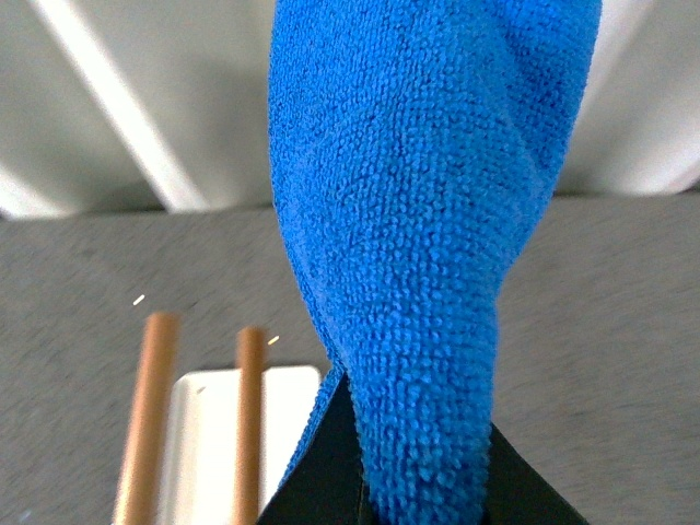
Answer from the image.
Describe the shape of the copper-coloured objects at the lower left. long, thin rods
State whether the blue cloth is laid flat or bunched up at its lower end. bunched up
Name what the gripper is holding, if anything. a blue towel
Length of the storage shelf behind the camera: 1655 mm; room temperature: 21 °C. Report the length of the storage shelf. The storage shelf is 1655 mm long.
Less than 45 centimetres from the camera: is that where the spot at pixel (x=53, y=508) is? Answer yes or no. Yes.
